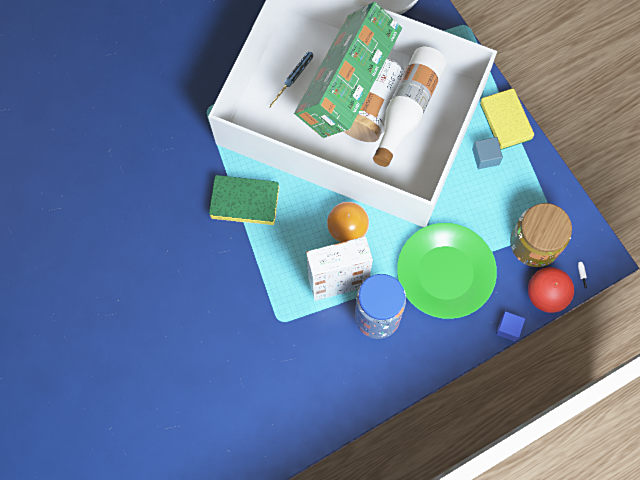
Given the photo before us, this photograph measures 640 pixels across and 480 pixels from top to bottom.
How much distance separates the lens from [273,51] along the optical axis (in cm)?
179.3

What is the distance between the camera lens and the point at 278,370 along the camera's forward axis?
162.8 centimetres

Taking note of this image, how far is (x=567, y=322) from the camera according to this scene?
2.34 m

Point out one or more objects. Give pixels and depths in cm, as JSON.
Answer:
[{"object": "sponge", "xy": [506, 118], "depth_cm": 172.6}]

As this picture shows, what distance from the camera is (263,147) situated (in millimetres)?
1657

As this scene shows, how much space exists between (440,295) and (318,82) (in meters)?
0.41

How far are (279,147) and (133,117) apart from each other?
1.015 feet

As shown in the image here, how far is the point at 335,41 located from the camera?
166.6cm

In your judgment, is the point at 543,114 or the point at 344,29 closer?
the point at 344,29

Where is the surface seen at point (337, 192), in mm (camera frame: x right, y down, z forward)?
(31, -83, 1714)

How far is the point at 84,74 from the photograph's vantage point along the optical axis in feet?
5.87

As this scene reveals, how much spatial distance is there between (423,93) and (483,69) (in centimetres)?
14.6

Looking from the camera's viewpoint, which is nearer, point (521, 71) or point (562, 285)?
point (562, 285)

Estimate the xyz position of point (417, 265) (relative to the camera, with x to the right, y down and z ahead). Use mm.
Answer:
(166, 44, 1671)

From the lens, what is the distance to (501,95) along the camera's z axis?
173.9 cm

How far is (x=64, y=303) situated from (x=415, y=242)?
1.989 ft

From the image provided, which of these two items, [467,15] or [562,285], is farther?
[467,15]

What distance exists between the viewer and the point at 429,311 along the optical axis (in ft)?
5.36
